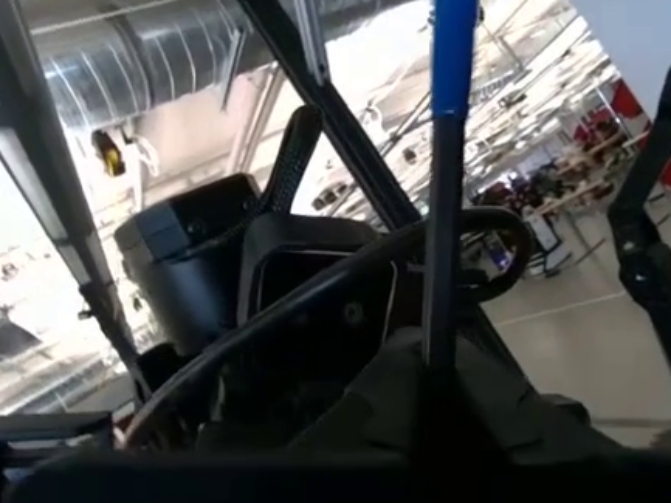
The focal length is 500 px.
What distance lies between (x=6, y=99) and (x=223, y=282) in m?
1.550

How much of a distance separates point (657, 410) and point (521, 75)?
324.9 centimetres

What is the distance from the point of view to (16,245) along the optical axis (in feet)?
11.873

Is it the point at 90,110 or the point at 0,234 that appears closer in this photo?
the point at 90,110

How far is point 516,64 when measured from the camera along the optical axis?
14.616ft

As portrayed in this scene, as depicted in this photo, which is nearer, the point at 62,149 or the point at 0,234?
the point at 62,149

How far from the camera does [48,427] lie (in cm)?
12.1

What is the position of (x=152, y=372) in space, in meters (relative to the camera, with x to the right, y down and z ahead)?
(-0.084, 0.056, 0.240)

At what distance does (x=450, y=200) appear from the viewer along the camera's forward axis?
82 millimetres

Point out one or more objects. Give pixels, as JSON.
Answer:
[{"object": "blue handle", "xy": [453, 58]}]

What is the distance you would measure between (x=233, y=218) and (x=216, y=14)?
2.464 m

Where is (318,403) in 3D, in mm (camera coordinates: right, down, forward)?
(-5, 48, 159)

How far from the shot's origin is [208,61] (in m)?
2.422

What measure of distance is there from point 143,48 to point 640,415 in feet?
9.594

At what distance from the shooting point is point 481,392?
7.1 centimetres

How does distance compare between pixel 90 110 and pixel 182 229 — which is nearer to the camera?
pixel 182 229

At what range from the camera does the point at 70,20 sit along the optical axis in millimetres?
2179

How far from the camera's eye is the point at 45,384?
4.926 meters
